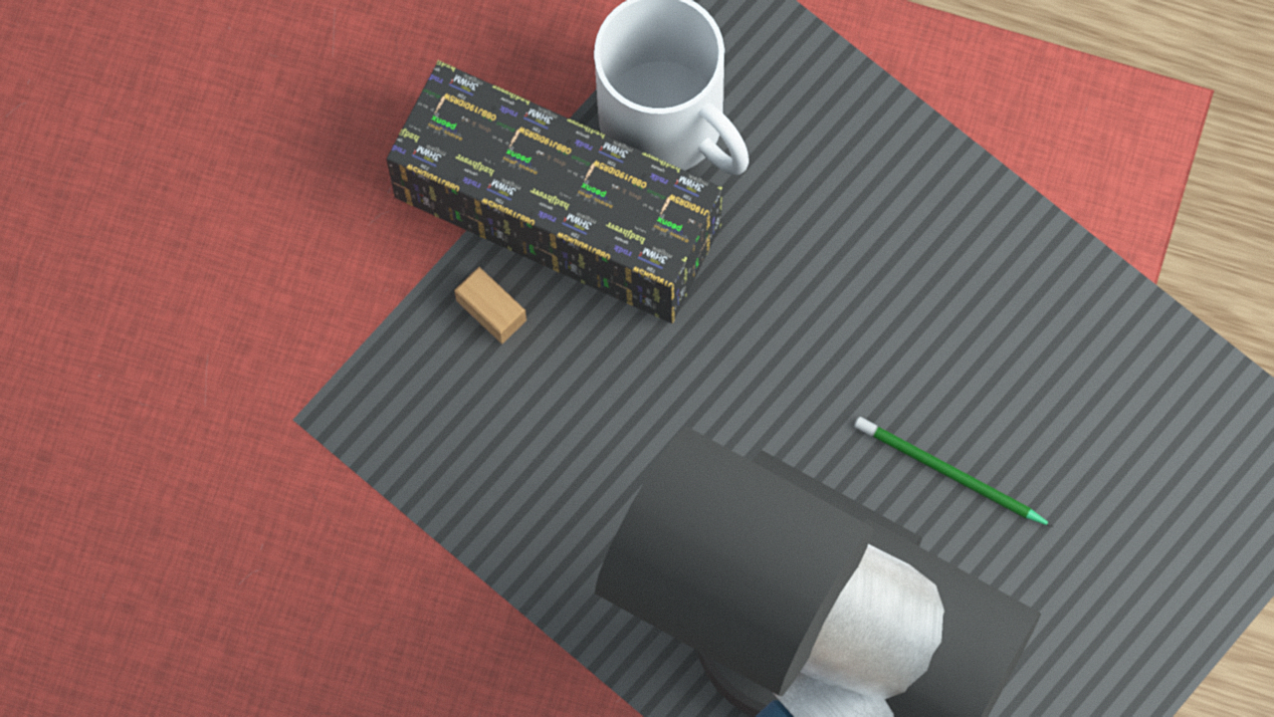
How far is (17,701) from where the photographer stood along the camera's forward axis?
7.882 feet

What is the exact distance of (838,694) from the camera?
6.700 feet

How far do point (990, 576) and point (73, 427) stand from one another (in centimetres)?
57.2

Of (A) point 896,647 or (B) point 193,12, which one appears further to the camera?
(B) point 193,12

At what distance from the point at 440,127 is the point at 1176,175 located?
46.4 centimetres

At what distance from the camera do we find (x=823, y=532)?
189.8 centimetres

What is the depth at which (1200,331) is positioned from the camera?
2459 mm

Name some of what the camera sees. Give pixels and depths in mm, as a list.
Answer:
- box (554,191): 2413 mm
- mug (666,84): 2507 mm

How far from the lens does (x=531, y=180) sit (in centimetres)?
241.5

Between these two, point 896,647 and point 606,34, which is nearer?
point 896,647

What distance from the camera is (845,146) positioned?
2.498 meters

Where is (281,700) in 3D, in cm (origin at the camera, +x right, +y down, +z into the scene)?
(-21.5, 20.7, 240.1)

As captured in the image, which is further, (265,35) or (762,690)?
(265,35)

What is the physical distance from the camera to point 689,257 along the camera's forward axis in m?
2.409

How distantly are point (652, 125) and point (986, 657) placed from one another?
0.510 m

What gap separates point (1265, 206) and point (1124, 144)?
1.007 meters

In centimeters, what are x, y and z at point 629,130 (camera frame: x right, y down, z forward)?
(-0.5, -13.9, 243.0)

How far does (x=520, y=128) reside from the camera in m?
2.425
